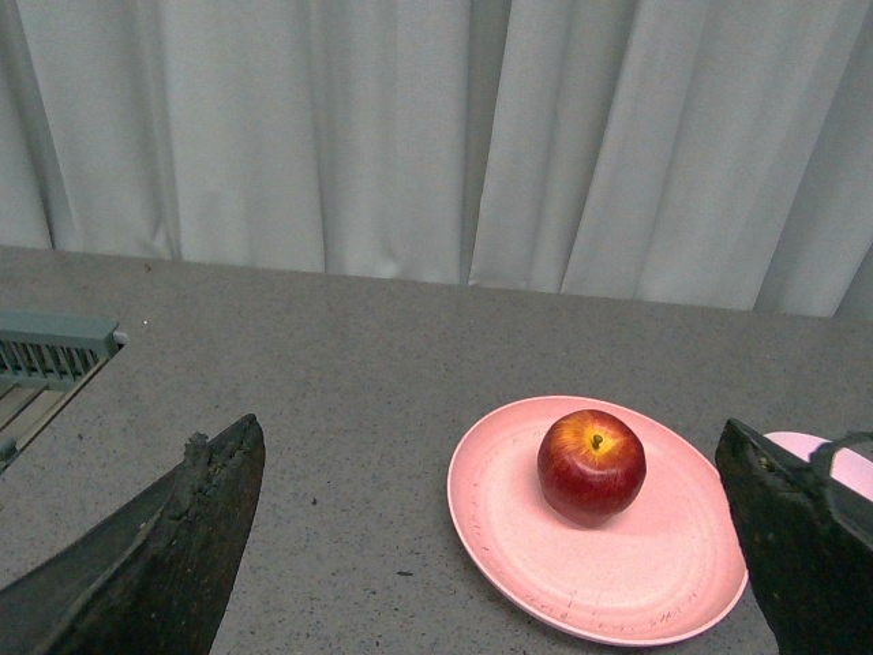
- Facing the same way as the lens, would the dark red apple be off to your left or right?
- right
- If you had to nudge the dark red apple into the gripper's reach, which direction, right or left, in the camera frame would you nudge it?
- left
